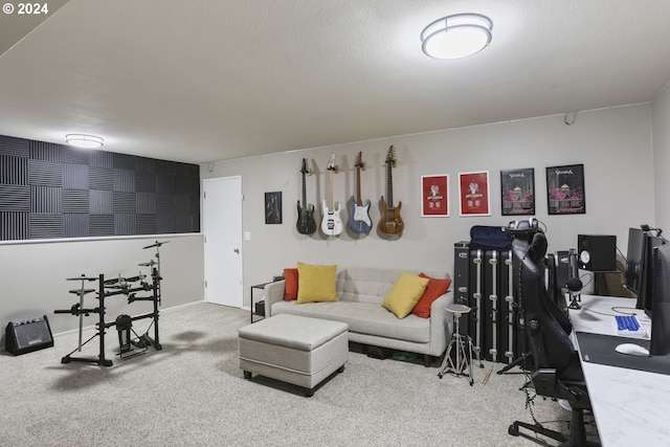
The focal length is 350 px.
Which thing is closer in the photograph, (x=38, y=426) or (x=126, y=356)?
(x=38, y=426)

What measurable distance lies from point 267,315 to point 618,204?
379 centimetres

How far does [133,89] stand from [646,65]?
3.58 metres

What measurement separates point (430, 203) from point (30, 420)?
3.98 metres

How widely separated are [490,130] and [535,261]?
7.15 feet

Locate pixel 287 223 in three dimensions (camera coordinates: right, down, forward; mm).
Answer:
(-703, 0, 5145)

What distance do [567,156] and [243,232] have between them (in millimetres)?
4433

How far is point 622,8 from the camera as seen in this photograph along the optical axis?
1.66 metres

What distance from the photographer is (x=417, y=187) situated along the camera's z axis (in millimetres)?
4125

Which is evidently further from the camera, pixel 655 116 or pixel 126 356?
pixel 126 356

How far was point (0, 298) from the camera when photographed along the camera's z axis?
3898 millimetres

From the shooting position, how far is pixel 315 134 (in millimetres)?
4102

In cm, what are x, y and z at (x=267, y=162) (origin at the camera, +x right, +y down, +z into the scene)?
(-103, -93, 532)

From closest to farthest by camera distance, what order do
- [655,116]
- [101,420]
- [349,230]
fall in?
[101,420]
[655,116]
[349,230]

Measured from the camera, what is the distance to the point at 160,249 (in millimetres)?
5414

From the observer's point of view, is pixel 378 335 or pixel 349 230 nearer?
pixel 378 335

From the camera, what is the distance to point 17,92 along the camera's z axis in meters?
2.63

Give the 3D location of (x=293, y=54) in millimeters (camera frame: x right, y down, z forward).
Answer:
(-250, -1018, 2105)

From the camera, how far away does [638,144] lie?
10.2ft

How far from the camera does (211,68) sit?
2.27 meters

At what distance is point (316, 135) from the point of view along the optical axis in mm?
4156

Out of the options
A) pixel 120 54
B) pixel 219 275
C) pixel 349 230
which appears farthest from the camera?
pixel 219 275

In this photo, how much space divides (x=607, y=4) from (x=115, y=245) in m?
5.57
